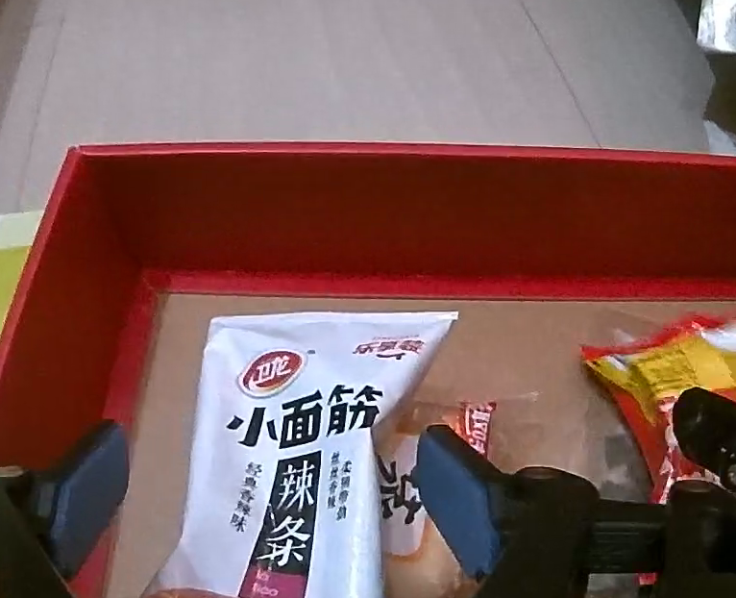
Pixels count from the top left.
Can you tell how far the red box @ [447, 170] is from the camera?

Depth: 22.6 cm.

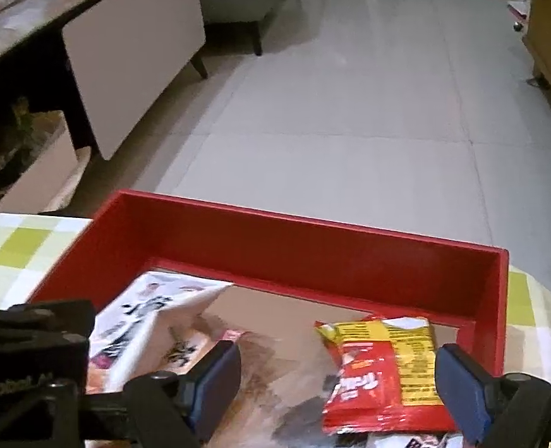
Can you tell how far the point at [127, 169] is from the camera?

Depth: 98.5 cm.

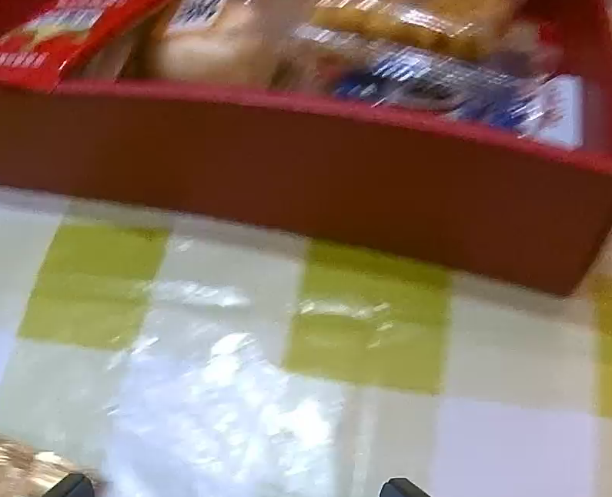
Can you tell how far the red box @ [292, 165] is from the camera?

Depth: 18.2 cm.

